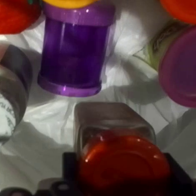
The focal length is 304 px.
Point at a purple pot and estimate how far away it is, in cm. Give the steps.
Location: (73, 55)
Edges: (43, 45), (107, 49)
Apparent size = √((107 − 43)² + (49 − 45)²) = 64 px
True size ≈ 4.2 cm
Distance from the camera = focal length × true size / apparent size = 304 × 4.2 / 64 = 19.9 cm
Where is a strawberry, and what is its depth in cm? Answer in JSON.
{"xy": [0, 8], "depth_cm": 17.8}
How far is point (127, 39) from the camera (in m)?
0.212
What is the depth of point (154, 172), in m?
0.143
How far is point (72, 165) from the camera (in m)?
0.147
